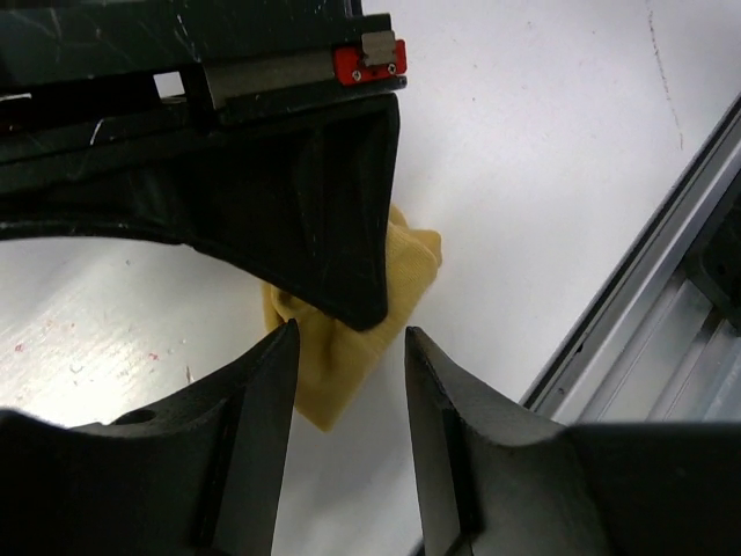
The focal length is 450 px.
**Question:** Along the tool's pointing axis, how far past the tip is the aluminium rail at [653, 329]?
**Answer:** about 4.5 centimeters

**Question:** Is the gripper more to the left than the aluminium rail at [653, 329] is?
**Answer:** yes

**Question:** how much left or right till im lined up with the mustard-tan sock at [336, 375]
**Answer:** left 0.6 centimeters

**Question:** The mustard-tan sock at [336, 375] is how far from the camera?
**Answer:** about 16.8 centimeters

